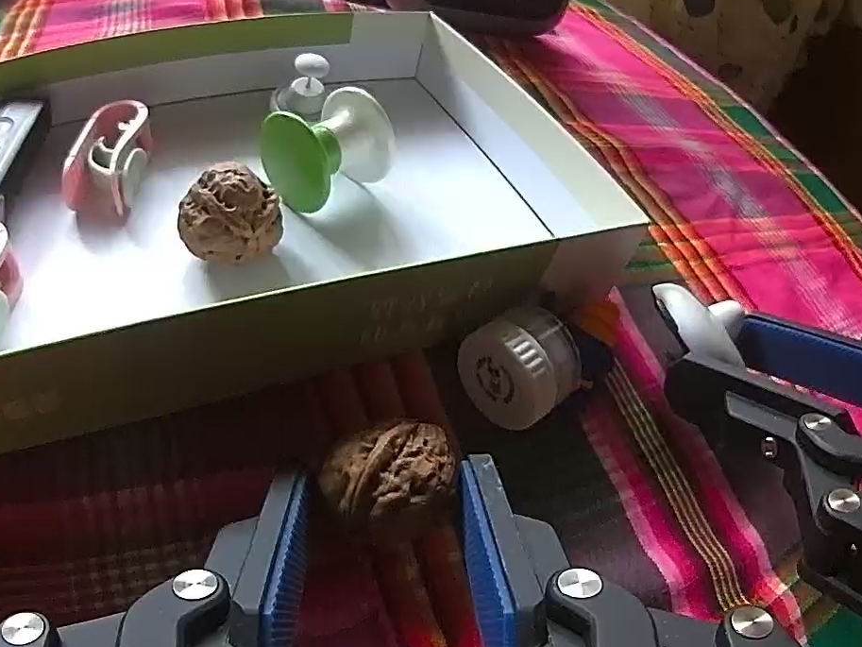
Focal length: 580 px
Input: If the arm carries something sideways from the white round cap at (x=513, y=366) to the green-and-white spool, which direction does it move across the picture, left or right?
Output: left
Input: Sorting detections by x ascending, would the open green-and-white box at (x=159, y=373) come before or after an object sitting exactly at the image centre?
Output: before
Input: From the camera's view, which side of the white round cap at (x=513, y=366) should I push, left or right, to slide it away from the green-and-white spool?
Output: left
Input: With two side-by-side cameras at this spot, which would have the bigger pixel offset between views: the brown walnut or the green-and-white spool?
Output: the brown walnut
